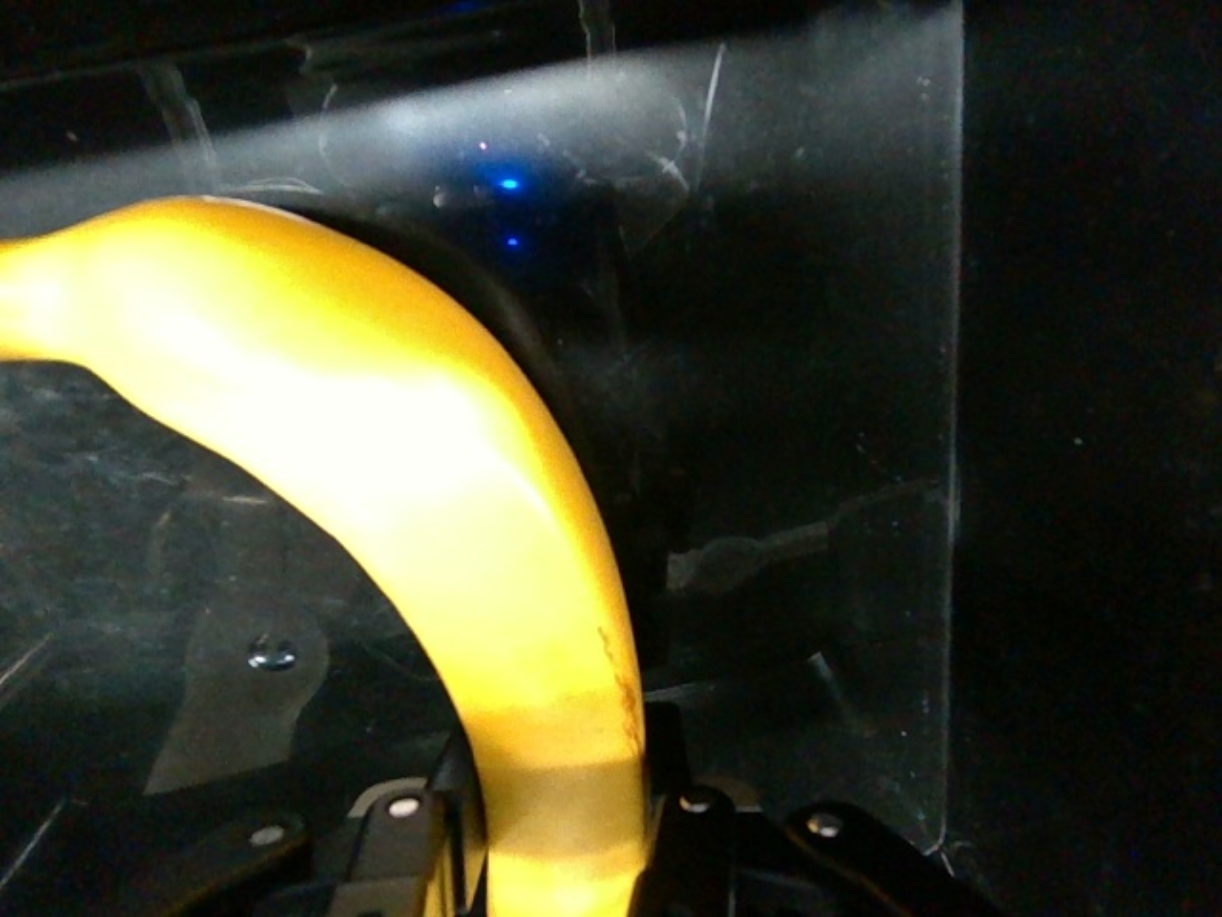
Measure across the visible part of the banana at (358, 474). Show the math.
Actual size ≈ 11.9 cm
Edge pixels: (121, 208), (648, 800)
Size in the image = sqrt((648 - 121)^2 + (800 - 208)^2) = 793 px
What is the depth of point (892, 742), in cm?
18.7
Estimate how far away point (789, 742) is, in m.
0.183
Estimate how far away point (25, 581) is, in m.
0.145
